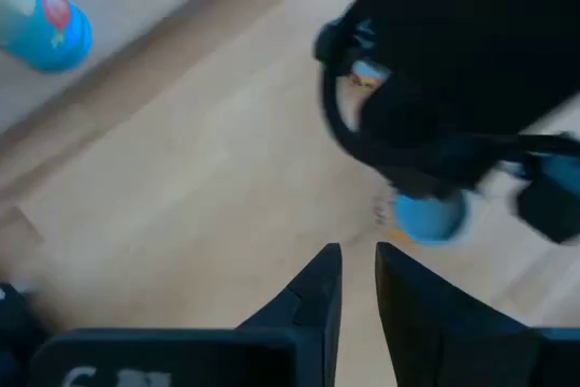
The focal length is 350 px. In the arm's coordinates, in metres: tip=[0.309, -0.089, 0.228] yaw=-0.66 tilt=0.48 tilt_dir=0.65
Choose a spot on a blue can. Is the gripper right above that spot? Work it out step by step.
Blue can: at (38, 28)
Going straight down, the gripper lands at: (301, 244)
Offset right in the image: about -0.199 m
Offset up in the image: about 0.161 m
Image right, in the arm's axes = (cos(yaw), sin(yaw)) = (cos(-0.66), sin(-0.66)) = (0.790, -0.613)
Image up, in the arm's axes = (-sin(yaw), cos(yaw)) = (0.613, 0.790)
Move = offset right * image right + offset up * image up = -0.199 * (0.790, -0.613) + 0.161 * (0.613, 0.790) = (-0.059, 0.249) m
Target = tip + move = (0.309, -0.089) + (-0.059, 0.249) = (0.250, 0.160) m
Distance to move = sqrt((-0.059)^2 + 0.249^2) = 0.256 m
Lined up (within 0.02 m)? 0.256 >= 0.02, so no
